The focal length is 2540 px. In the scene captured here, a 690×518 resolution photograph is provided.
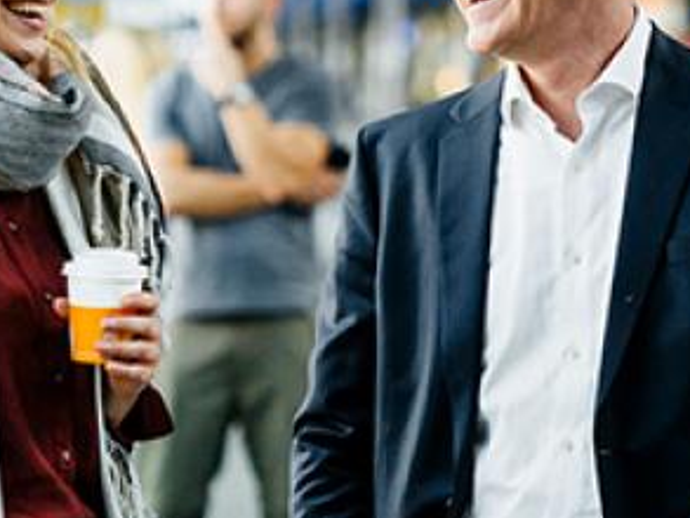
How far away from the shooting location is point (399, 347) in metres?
3.18

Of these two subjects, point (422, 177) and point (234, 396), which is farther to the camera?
point (234, 396)

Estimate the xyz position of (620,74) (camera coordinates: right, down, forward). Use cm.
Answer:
(34, -23, 315)

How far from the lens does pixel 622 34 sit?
3.21 metres

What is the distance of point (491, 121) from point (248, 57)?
364cm

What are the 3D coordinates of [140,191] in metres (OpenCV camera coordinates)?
(-0.27, -0.09, 3.37)

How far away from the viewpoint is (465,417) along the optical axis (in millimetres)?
3055

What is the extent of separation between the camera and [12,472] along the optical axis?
3.13 m

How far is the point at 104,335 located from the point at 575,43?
694 mm

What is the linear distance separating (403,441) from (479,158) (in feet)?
1.20

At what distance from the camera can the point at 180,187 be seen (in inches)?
262

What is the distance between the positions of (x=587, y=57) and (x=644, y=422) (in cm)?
49

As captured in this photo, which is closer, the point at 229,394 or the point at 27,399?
the point at 27,399

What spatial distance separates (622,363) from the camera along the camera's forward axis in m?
2.98

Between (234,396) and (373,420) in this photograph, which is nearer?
(373,420)

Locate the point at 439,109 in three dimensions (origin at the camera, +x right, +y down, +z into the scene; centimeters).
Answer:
(12, -19, 328)

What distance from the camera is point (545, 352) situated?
10.0 feet

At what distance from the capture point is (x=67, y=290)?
10.7ft

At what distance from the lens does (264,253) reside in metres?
6.73

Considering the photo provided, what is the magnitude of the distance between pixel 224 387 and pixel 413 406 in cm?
360

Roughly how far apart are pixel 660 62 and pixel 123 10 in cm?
4149
